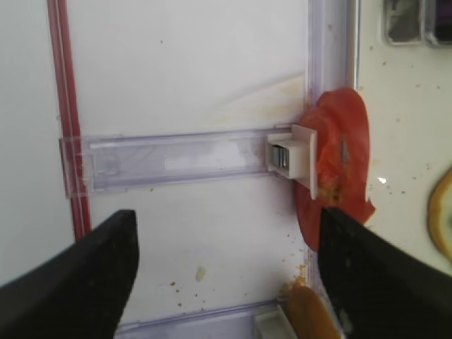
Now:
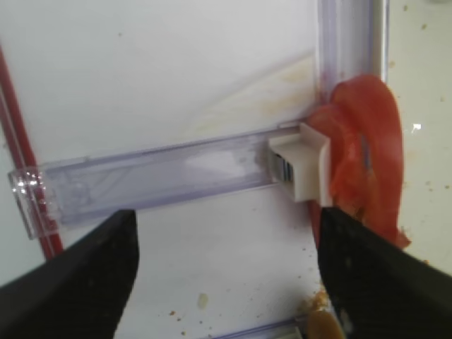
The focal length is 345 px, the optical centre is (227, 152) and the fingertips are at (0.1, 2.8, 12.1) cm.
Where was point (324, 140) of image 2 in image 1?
[312, 132]
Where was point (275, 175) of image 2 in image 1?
[270, 164]
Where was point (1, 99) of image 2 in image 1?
[64, 79]
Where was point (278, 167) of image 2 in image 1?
[274, 156]
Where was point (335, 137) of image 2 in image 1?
[321, 129]
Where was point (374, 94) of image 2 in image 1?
[351, 100]
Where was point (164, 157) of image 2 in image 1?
[184, 141]
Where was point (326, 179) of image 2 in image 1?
[314, 160]
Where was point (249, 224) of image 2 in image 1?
[245, 207]
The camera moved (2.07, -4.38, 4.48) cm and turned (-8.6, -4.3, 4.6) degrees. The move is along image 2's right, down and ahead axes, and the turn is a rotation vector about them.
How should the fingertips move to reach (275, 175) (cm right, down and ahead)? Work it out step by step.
In image 1: (270, 164)
Lens distortion: small
Corrected for the turn = (270, 164) rotated by (8.6, 4.3, -4.6) degrees = (296, 107)
Disparity in y = 107 − 175 = -68 px
Pixels from centre = 107 − 152 = -45 px
Depth = (focal length × move down − pixels from centre × move ahead) / disparity = (345 × (-4.38) − (-45) × 4.48) / (-68) = (-1511.1 − (-201.6)) / (-68) = -1309.5 / (-68) = 19.3 cm
Right of the camera = (x − centre x) × depth / focal length = (275 − 227) × 19.3 / 345 = 2.7 cm
Down from the camera = (y − centre y) × depth / focal length = (175 − 152) × 19.3 / 345 = 1.3 cm
Offset = (right, down, depth) − fingertips = (2.7, 1.3, 19.3) − (0.1, 2.8, 12.1) = (2.6, -1.5, 7.2) cm
Between the fingers? no
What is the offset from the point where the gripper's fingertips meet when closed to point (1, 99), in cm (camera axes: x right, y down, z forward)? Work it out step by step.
In image 1: (64, 79)
Lens distortion: small
Corrected for the turn = (64, 79) rotated by (8.6, 4.3, -4.6) degrees = (81, 39)
Disparity in x = 81 − 1 = 80 px
Pixels from centre = 81 − 227 = -146 px
Depth = (focal length × move right − pixels from centre × move ahead) / disparity = (345 × 2.07 − (-146) × 4.48) / 80 = (714.15 − (-654.08)) / 80 = 1368.23 / 80 = 17.1 cm
Right of the camera ≈ -11.0 cm
Down from the camera ≈ -2.6 cm
Offset = (right, down, depth) − fingertips = (-11.0, -2.6, 17.1) − (0.1, 2.8, 12.1) = (-11.1, -5.4, 5.0) cm
Between the fingers? no
